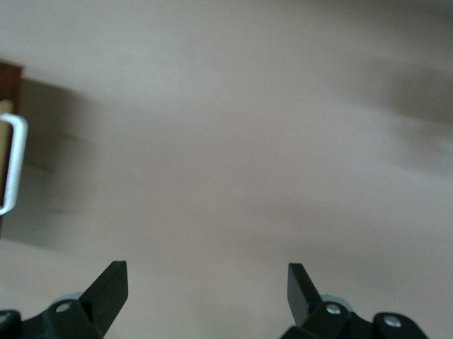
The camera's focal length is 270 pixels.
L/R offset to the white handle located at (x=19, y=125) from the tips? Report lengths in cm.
32.0 cm left
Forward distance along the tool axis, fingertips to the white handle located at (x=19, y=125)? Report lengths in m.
about 0.286 m
